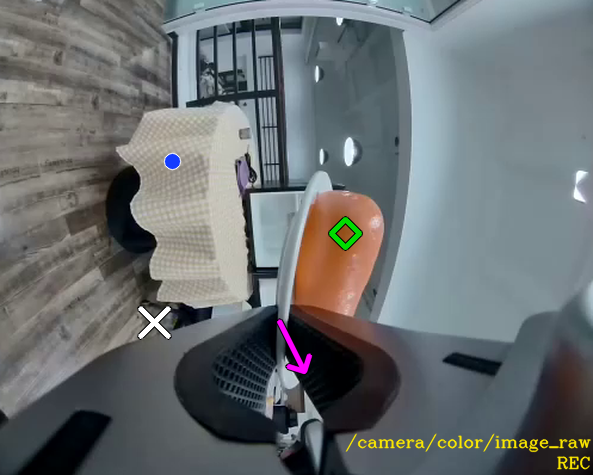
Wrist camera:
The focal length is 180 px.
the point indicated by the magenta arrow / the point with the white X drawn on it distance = 137 centimeters
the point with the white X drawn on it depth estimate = 95 centimeters
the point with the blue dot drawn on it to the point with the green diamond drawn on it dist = 53 centimeters
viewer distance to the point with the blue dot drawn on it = 42 centimeters
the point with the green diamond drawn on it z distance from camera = 11 centimeters
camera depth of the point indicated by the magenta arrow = 9 centimeters
